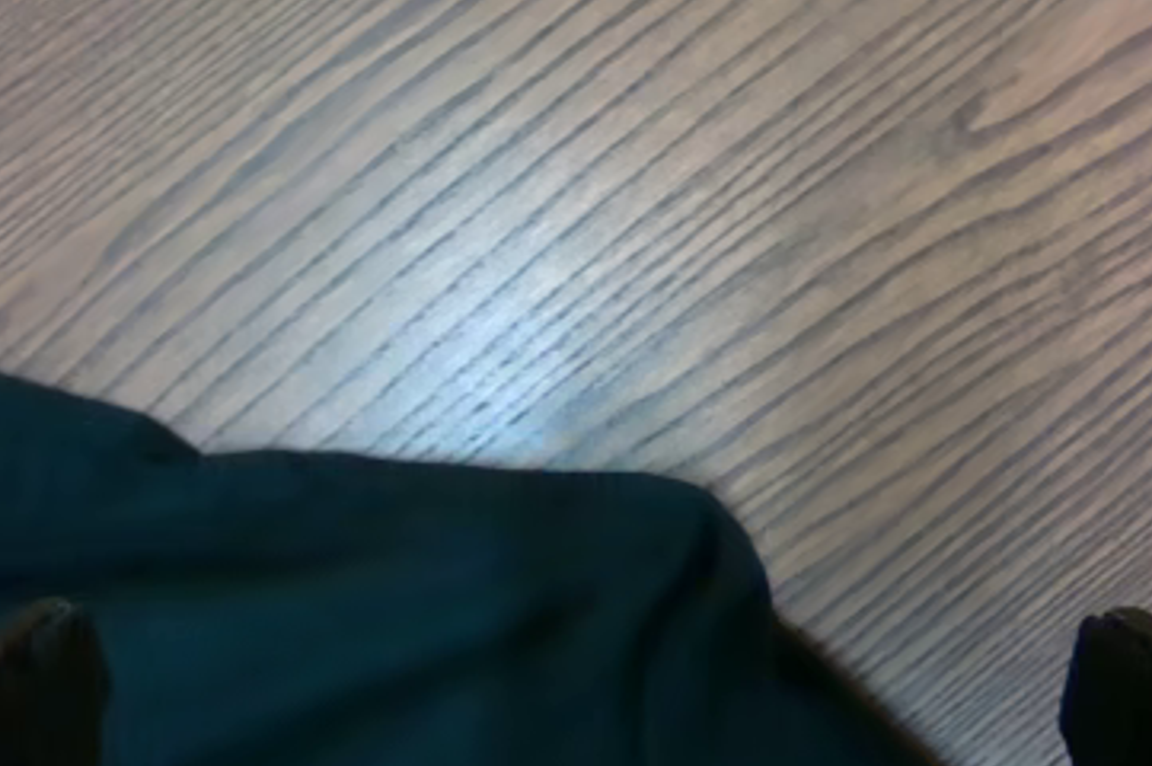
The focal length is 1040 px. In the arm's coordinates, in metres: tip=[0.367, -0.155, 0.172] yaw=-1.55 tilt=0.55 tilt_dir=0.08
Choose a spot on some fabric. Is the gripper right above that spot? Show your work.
Fabric: pixel (454, 662)
Spot straight below the gripper: (613, 493)
Error right in the picture ≈ -0.041 m
Error up in the picture ≈ -0.043 m
Picture right, in the arm's axes = (cos(yaw), sin(yaw)) = (cos(-1.55), sin(-1.55)) = (0.021, -1.000)
Picture up, in the arm's axes = (-sin(yaw), cos(yaw)) = (1.000, 0.021)
Move = error right · picture right + error up · picture up = -0.041 · (0.021, -1.000) + (-0.043) · (1.000, 0.021) = (-0.044, 0.040) m
Target = tip + move = (0.367, -0.155) + (-0.044, 0.040) = (0.323, -0.115) m
Distance to move = √((-0.044)² + 0.040²) = 0.059 m
Lined up (within 0.02 m)? 0.059 ≥ 0.02, so no
